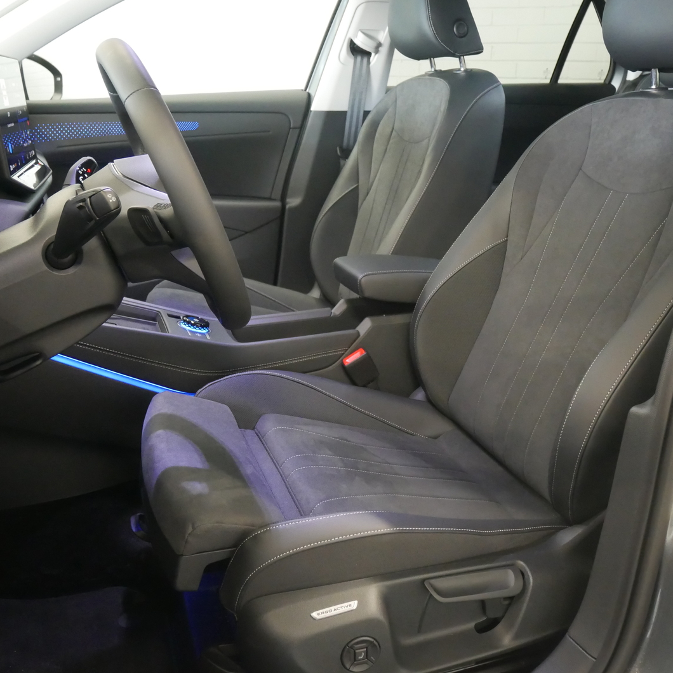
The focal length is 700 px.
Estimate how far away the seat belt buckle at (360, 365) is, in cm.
130.5
